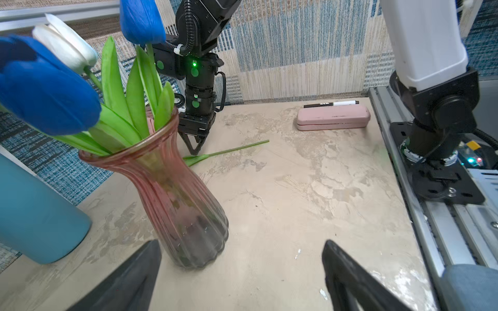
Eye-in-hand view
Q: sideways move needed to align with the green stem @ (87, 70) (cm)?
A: 14.4 centimeters to the left
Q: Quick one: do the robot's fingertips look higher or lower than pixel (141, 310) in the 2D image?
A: higher
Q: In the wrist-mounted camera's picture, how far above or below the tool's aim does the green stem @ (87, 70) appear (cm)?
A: 7.7 centimeters up
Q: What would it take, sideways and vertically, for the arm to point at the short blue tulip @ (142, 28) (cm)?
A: 7.7 centimeters to the left; 10.7 centimeters up
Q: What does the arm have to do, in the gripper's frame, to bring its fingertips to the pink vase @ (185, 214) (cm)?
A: 6.5 centimeters to the left; 7.9 centimeters down; 10.2 centimeters forward
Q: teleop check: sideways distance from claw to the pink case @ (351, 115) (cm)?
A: 28.0 centimeters to the right
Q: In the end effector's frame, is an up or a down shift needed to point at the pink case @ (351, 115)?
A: down
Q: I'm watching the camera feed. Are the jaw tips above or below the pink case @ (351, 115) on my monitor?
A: below
